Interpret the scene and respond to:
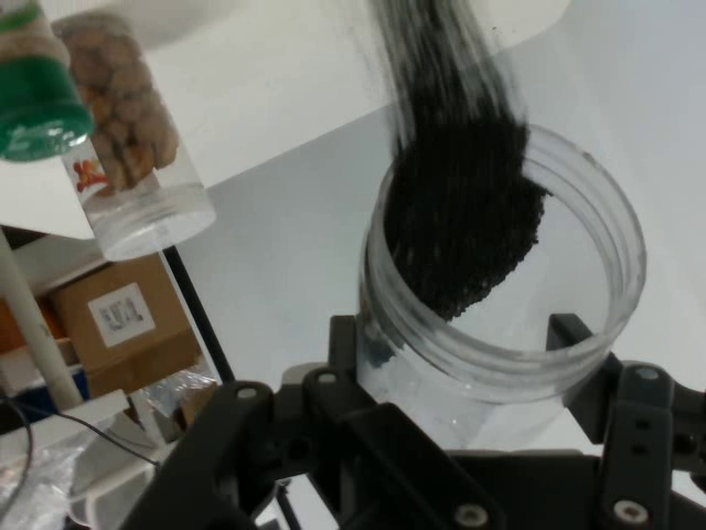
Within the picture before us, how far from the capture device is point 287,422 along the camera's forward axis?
0.450 feet

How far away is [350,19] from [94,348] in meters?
1.024

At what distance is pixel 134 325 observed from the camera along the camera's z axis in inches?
52.25

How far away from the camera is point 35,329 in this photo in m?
1.038

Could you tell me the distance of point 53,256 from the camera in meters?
1.138

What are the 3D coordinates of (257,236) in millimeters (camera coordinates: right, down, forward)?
(-159, -44, 1094)

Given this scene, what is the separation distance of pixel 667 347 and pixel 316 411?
95.7cm

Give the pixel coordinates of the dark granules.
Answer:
(463,215)

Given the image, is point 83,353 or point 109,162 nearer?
point 109,162

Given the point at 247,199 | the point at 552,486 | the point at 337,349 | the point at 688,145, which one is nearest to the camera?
the point at 552,486

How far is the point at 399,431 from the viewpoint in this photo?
0.113 metres

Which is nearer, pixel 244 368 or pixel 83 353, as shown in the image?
pixel 244 368

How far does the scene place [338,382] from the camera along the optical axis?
0.462 ft

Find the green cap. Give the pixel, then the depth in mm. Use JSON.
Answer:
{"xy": [33, 93], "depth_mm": 225}

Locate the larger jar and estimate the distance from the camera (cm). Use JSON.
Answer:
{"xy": [127, 133], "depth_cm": 35.2}

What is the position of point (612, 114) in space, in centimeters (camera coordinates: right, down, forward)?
(35.9, -20.8, 93.5)

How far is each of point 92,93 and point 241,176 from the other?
74.7cm

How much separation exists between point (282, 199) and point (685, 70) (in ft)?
1.980

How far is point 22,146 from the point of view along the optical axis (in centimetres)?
23.3

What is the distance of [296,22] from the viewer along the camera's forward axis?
47.1 centimetres
